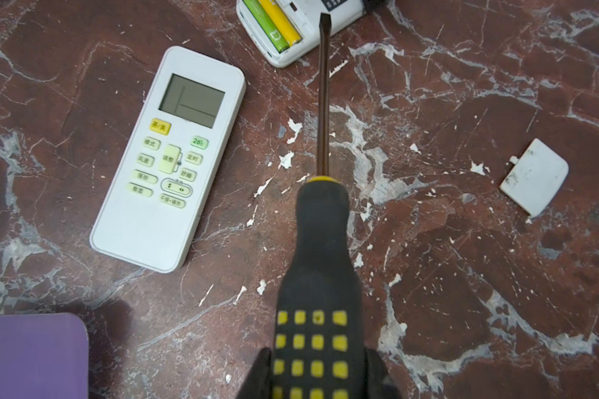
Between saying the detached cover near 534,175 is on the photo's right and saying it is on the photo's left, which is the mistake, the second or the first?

the second

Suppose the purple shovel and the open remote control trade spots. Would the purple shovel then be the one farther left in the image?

no

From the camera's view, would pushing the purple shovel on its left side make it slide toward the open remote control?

yes

